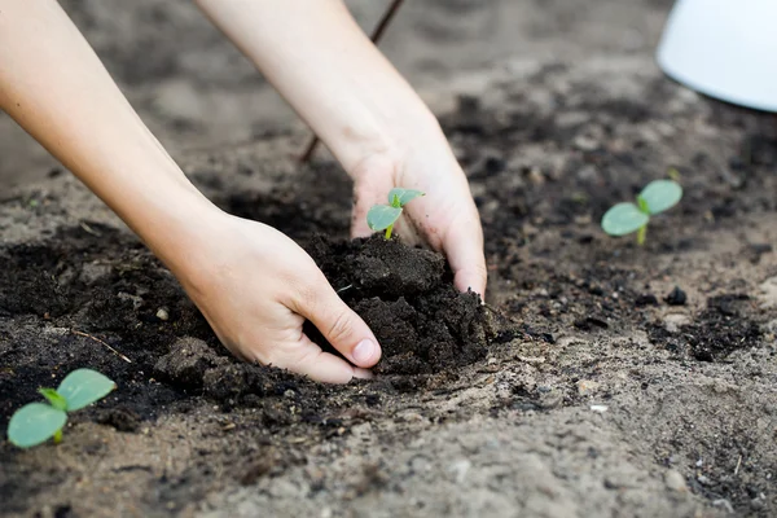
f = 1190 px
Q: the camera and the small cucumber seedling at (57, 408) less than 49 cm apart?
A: no
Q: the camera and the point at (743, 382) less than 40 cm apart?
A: no
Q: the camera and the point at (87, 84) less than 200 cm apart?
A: yes
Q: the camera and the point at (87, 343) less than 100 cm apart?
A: yes
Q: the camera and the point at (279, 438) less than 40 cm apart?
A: no
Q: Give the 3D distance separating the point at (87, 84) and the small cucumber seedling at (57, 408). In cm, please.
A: The segment joining the point at (87, 84) and the small cucumber seedling at (57, 408) has a length of 19.9 cm.
